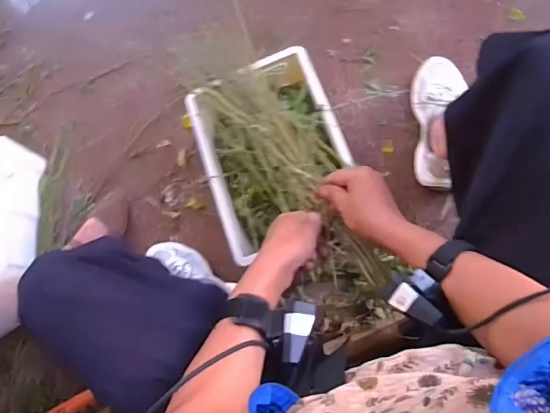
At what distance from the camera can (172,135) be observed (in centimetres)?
102.3

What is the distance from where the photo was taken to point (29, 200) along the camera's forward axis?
96.7 centimetres

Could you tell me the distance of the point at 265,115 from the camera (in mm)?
717

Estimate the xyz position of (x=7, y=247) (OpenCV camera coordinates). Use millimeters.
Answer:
(-556, 89, 887)

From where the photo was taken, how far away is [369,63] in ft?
3.128

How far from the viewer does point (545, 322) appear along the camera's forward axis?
0.349 m

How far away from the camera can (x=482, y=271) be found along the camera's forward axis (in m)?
0.418

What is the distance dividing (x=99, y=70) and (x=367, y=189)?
2.790ft

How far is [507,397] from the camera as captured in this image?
238 mm

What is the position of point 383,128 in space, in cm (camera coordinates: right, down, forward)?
(21.2, -15.3, 92.4)

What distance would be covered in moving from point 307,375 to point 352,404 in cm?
9.4

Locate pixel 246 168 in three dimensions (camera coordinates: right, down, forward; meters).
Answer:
(-0.047, -0.063, 0.806)

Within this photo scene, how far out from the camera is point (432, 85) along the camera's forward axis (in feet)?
2.807

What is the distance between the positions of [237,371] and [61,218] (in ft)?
2.519

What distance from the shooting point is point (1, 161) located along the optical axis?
90.7 cm
